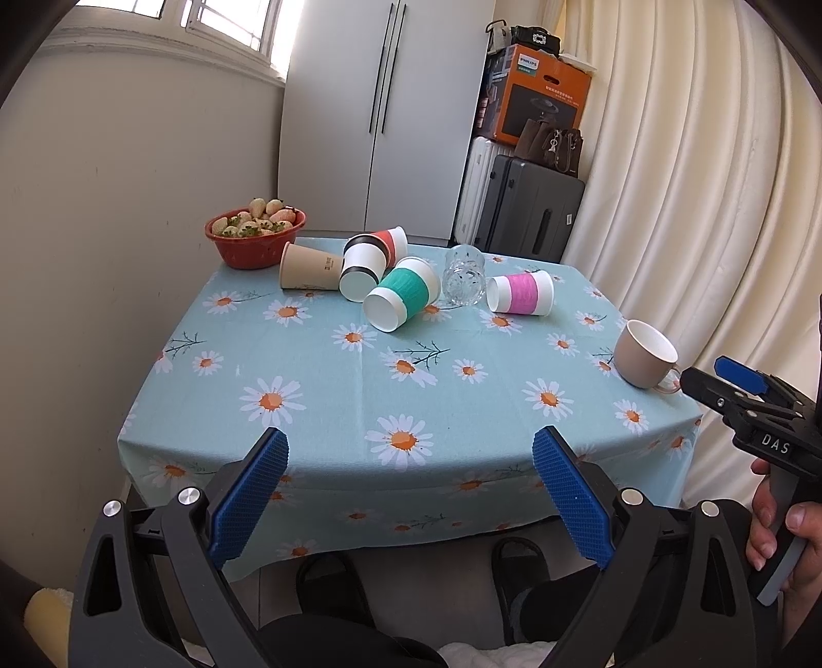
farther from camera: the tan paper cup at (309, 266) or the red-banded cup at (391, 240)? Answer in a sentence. In terms of distance to the camera, between the tan paper cup at (309, 266) and the red-banded cup at (391, 240) the larger belongs to the red-banded cup.
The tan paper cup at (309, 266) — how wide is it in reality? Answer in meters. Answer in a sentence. The span of the tan paper cup at (309, 266) from edge to edge is 0.059 meters.
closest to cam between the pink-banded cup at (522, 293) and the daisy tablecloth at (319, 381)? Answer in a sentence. For the pink-banded cup at (522, 293) versus the daisy tablecloth at (319, 381), closer to the camera is the daisy tablecloth.
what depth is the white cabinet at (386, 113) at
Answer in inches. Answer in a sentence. From where the picture was taken, the white cabinet at (386, 113) is about 51.7 inches away.
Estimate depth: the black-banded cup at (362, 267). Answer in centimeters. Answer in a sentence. The range from the camera to the black-banded cup at (362, 267) is 42.0 centimeters.
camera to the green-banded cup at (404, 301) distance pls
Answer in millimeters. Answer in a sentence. In camera coordinates, the green-banded cup at (404, 301) has a depth of 381 millimeters.
